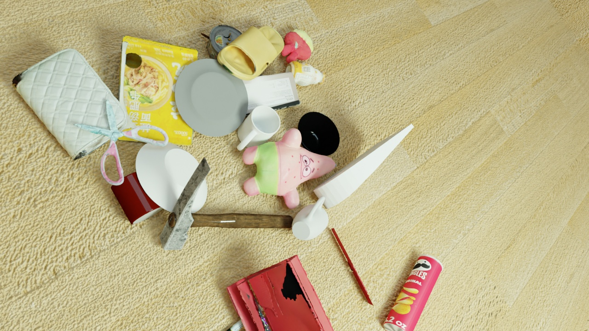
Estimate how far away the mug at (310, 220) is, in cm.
96.6
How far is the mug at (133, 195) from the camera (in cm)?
84.6
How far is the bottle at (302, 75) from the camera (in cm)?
115.7
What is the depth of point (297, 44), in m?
1.17
